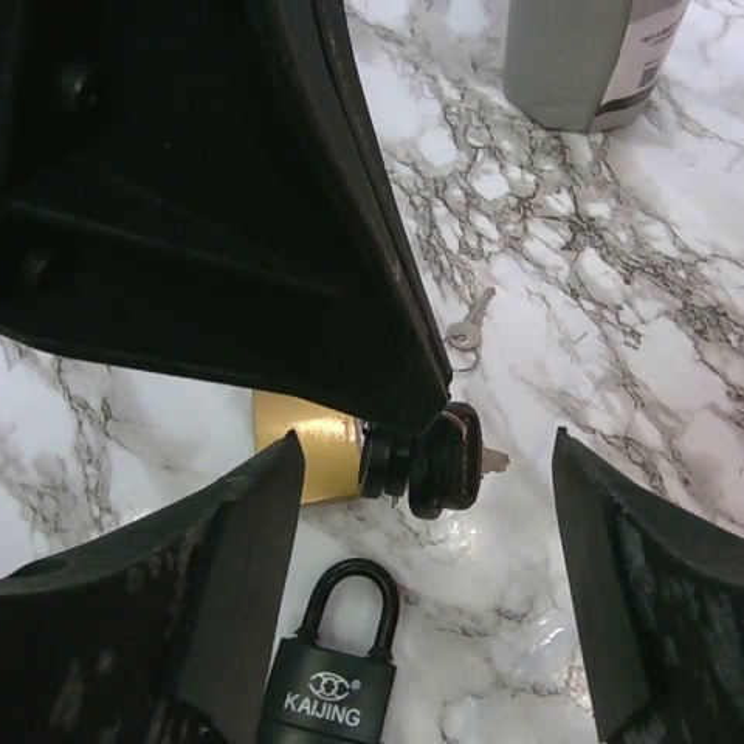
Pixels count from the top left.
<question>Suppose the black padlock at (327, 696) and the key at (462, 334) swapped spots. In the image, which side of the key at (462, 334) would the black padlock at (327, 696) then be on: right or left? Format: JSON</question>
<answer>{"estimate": "right"}</answer>
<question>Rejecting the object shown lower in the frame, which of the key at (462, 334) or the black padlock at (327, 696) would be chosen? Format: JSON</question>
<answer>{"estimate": "the key"}</answer>
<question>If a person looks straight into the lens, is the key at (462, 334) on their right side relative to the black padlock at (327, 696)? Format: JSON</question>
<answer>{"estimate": "no"}</answer>
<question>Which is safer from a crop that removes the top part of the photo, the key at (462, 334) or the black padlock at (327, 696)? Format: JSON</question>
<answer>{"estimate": "the black padlock"}</answer>
